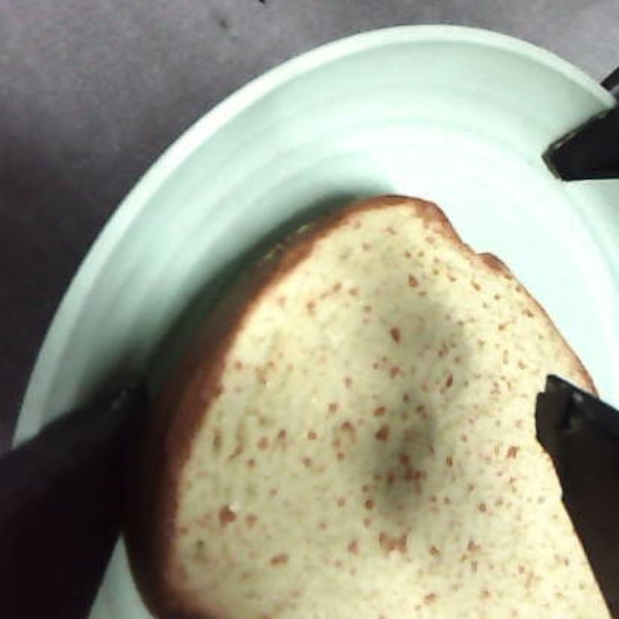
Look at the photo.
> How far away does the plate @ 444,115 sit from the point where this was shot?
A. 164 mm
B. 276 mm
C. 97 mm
A
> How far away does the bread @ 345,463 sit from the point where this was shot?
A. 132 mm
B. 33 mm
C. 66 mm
A
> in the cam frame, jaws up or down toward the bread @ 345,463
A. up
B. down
B
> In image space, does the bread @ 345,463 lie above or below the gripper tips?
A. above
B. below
B
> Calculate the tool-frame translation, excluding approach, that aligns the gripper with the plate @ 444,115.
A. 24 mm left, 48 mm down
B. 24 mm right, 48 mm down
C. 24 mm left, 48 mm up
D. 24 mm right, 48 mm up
D
